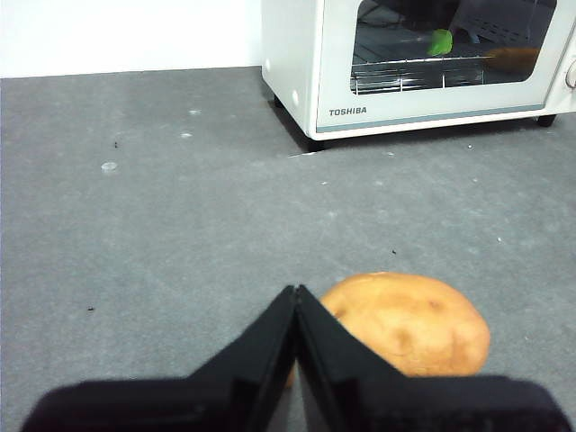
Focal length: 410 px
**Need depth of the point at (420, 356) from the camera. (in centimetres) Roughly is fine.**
18 cm

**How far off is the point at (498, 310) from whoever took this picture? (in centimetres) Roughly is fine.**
27 cm

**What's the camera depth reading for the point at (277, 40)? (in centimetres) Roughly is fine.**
48 cm

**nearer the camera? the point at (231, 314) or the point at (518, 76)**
the point at (231, 314)

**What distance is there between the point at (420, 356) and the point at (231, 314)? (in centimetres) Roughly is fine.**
13 cm

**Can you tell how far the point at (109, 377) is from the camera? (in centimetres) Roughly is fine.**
23 cm

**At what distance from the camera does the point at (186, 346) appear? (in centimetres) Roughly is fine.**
25 cm

